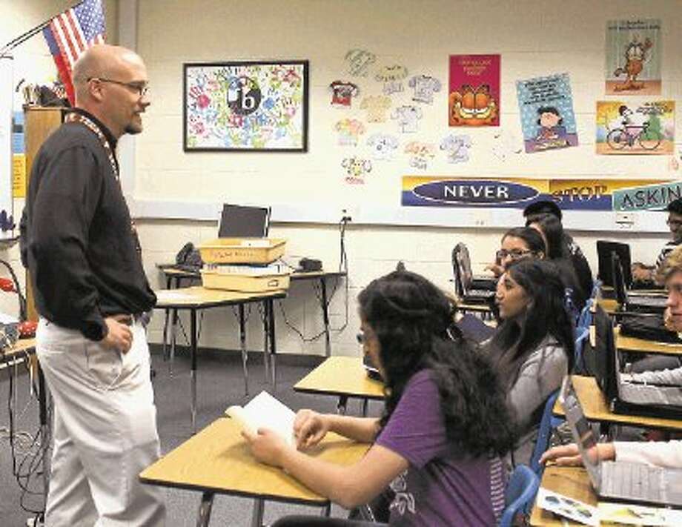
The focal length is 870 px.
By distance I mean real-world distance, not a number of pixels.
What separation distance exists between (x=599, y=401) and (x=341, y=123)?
13.2ft

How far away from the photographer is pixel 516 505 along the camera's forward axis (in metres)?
1.61

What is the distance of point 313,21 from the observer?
6.55m

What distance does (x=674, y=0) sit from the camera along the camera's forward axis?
5.91 m

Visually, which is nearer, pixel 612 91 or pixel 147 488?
pixel 147 488

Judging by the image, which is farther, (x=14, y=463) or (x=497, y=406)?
(x=14, y=463)

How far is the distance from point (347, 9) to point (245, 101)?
41.2 inches

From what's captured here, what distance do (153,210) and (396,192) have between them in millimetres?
1994

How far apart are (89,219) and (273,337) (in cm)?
377

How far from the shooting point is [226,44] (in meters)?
6.75

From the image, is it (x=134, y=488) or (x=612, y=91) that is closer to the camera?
(x=134, y=488)

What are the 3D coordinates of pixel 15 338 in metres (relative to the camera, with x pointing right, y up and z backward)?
(-1.21, -0.28, -3.22)

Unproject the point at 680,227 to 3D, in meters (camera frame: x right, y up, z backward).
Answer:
(2.19, 0.23, -5.61)

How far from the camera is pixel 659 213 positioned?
19.7 feet

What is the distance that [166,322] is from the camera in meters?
6.92

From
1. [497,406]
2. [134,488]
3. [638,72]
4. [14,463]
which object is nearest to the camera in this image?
[497,406]

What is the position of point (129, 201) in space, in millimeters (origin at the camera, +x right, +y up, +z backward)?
(-1719, 506, -7043)

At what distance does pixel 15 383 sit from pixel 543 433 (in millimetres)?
4053

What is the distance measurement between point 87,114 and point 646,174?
4.55m

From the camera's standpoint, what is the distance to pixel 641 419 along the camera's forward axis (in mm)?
2646

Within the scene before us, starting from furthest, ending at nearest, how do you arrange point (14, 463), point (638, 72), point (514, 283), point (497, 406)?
point (638, 72) > point (14, 463) > point (514, 283) > point (497, 406)

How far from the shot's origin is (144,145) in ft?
23.0

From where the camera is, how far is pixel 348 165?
257 inches
